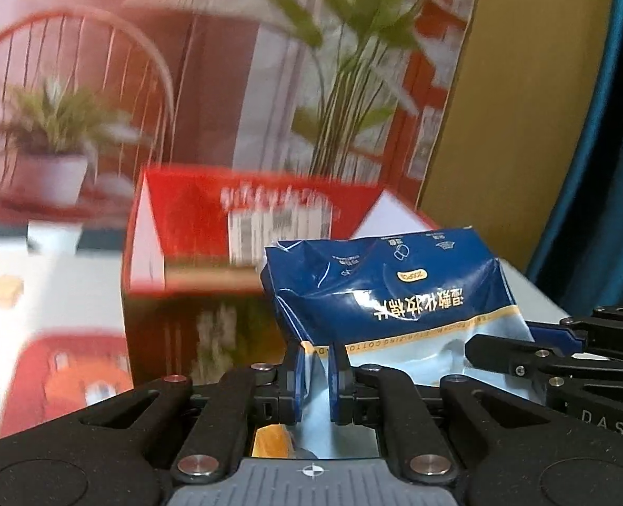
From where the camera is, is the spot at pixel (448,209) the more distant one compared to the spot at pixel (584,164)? Yes.
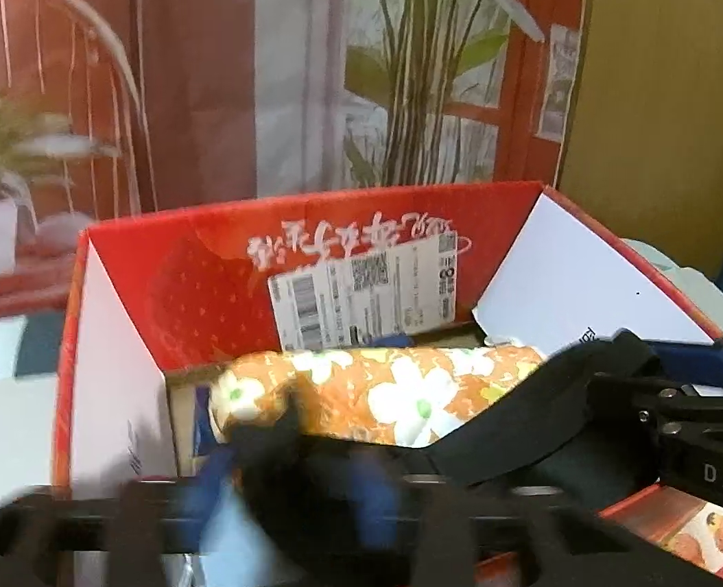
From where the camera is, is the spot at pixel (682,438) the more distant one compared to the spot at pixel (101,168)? No.
